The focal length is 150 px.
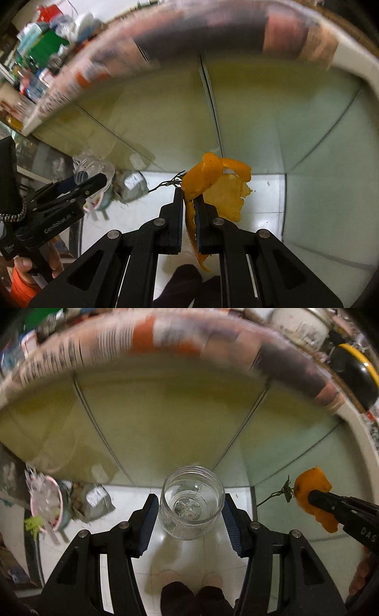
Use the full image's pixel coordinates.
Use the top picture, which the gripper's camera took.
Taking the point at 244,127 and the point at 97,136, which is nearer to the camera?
the point at 244,127

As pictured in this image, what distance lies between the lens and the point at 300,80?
0.14m

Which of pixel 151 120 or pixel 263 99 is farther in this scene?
pixel 151 120

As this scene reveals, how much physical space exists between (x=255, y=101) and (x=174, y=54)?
0.15 meters

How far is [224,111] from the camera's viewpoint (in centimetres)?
25.5

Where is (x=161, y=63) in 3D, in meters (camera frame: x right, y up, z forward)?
(-0.032, 0.107, 0.147)

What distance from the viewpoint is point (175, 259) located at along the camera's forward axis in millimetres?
661

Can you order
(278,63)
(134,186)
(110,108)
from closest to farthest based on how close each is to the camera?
(278,63) < (110,108) < (134,186)

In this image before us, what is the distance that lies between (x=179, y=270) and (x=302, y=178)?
2.390ft

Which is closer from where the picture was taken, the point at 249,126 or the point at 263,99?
the point at 263,99

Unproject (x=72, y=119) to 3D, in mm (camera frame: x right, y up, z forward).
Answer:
(-325, 98, 305)

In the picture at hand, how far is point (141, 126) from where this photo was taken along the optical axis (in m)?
0.34

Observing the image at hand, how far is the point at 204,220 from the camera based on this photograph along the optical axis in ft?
0.27

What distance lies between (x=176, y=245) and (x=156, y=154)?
49.8 cm

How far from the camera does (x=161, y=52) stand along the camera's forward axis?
13.2 centimetres

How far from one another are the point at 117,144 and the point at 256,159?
49.8cm

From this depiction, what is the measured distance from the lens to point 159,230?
0.07 metres

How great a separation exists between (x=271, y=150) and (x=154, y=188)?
698 millimetres

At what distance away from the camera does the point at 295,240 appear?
1.292 ft

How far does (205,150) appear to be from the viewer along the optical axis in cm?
44.8

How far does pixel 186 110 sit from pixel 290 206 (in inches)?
25.57

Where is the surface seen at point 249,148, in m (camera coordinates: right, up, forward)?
(0.171, 0.015, 0.394)

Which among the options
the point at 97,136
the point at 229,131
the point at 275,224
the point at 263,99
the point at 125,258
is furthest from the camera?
the point at 275,224
